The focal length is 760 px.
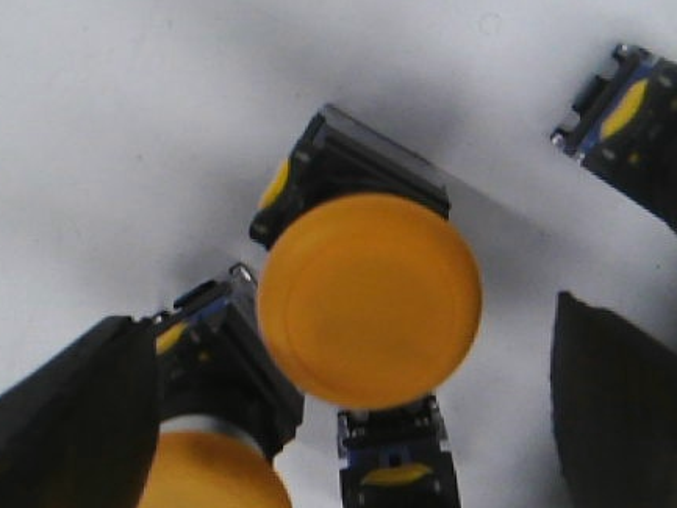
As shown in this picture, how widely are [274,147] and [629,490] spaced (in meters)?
0.13

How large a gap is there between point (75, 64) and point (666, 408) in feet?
0.51

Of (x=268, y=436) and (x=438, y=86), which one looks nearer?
(x=268, y=436)

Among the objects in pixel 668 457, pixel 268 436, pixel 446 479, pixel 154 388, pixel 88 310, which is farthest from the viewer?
pixel 88 310

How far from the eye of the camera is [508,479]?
0.24 m

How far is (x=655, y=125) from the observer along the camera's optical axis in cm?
15.7

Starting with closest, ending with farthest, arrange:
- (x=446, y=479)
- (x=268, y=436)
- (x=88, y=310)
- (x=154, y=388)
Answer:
1. (x=154, y=388)
2. (x=268, y=436)
3. (x=446, y=479)
4. (x=88, y=310)

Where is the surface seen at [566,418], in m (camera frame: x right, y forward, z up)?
(0.034, 0.118, -0.024)

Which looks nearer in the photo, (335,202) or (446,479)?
(335,202)

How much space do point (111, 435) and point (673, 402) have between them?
6.9 centimetres

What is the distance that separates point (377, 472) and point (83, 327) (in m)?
0.09

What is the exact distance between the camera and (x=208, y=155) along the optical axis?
19.7 cm

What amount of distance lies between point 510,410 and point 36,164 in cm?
14.7

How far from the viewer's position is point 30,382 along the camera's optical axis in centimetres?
9.4

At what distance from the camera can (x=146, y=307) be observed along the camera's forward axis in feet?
0.69

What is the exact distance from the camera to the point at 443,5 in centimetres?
18.5

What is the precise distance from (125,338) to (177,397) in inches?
2.34

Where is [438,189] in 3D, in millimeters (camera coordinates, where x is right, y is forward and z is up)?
(23, 174, 15)

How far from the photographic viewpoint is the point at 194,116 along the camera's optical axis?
193mm

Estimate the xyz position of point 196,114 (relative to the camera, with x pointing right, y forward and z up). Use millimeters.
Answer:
(-36, 193, 35)

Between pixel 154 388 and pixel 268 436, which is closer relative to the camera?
pixel 154 388

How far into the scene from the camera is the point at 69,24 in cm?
18.4

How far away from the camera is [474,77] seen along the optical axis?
0.19 metres
